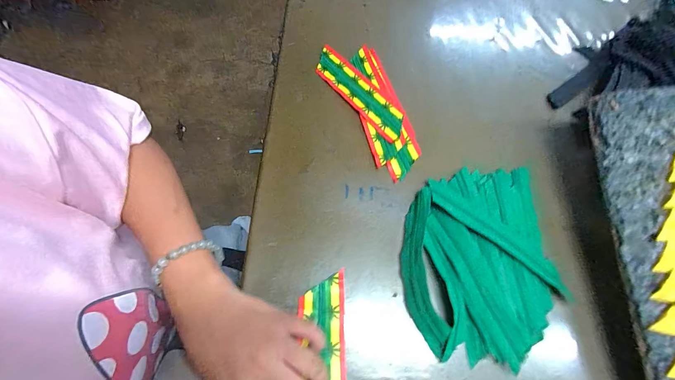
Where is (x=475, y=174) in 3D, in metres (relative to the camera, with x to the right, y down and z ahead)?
(0.168, -0.019, 0.360)

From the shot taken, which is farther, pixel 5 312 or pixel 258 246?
pixel 258 246

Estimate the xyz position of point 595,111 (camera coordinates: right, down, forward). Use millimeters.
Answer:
(282, -86, 323)

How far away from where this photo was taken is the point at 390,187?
35.6cm

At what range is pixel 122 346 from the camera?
8.40 inches

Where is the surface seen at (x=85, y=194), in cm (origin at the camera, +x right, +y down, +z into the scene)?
(-19.9, 0.3, 23.3)

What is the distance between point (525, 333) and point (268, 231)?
0.274 meters

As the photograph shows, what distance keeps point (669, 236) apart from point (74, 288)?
0.487m

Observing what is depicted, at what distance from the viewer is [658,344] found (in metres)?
0.254

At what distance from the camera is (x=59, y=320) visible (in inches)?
6.95

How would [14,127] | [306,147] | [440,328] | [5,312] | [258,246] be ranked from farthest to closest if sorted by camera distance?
[306,147], [258,246], [440,328], [14,127], [5,312]

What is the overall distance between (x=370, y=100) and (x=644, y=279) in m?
0.339

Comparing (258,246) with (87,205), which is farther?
(258,246)

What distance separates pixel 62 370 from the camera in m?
0.177

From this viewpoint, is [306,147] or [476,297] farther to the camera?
[306,147]

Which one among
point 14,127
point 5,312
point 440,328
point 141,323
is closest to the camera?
point 5,312

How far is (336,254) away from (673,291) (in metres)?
0.305

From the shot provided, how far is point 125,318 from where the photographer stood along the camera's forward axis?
21.6 centimetres

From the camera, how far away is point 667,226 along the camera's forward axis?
0.279 m

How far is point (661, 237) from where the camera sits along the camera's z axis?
0.278m

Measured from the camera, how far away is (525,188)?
0.356 m

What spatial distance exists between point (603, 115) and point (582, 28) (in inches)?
13.14

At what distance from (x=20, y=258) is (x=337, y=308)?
234mm
